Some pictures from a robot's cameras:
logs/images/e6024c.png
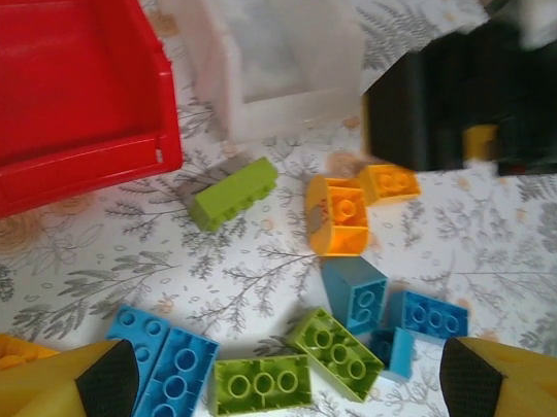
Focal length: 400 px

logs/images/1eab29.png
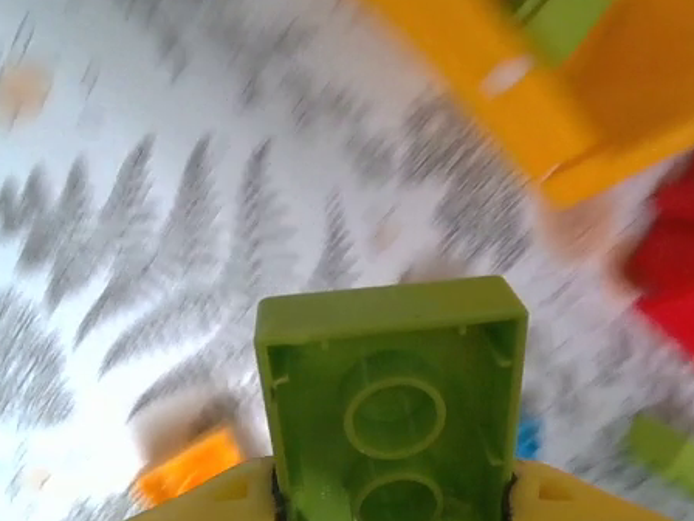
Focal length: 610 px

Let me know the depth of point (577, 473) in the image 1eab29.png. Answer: Maybe 288 millimetres.
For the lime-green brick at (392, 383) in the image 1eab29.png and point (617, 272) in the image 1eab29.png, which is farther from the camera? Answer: That's point (617, 272) in the image 1eab29.png.
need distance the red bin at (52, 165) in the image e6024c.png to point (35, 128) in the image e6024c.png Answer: Roughly 65 millimetres in a straight line.
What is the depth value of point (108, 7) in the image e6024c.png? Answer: Roughly 281 millimetres.
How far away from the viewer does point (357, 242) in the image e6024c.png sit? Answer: Around 298 millimetres.
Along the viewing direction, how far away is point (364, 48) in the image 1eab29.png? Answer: 214 millimetres from the camera.
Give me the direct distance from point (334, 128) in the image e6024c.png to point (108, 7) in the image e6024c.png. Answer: Approximately 205 millimetres.
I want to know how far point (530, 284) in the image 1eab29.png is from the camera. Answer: It's roughly 258 millimetres from the lens.
